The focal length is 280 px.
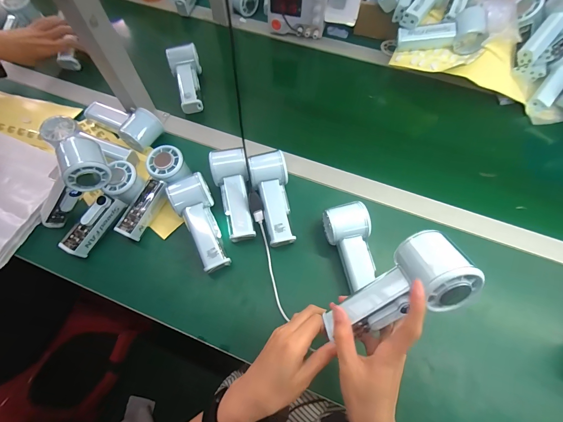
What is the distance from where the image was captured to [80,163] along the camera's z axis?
1.234ft

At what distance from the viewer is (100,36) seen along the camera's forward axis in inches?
16.11

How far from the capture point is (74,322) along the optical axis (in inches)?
28.47

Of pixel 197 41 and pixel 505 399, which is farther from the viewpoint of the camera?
pixel 197 41

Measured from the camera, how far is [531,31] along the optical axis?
1.894 feet

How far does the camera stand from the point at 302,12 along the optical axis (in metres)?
0.616

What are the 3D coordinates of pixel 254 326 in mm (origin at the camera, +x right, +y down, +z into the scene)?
(-39, 164, 403)

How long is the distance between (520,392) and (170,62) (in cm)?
79.3

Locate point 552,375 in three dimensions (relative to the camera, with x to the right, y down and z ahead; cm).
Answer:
(36.0, 21.8, 37.5)

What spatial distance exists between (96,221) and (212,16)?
0.590 metres

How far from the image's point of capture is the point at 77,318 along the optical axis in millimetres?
724

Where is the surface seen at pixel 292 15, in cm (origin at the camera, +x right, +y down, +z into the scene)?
(2.5, -43.1, 62.2)

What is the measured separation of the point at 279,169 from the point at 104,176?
25.5 cm

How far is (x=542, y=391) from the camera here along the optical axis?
0.369 meters

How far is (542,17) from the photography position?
56.8cm

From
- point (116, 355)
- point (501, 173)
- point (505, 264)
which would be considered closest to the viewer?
point (505, 264)

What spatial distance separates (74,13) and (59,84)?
41.2 cm

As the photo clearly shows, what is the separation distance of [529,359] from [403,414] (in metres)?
0.195

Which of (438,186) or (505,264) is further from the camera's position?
(438,186)

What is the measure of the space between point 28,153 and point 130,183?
244 millimetres

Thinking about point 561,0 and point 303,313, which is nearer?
point 303,313

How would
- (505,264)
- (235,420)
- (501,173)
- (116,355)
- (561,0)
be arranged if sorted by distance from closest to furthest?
(235,420) < (505,264) < (561,0) < (501,173) < (116,355)

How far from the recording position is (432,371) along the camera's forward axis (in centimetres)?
36.7
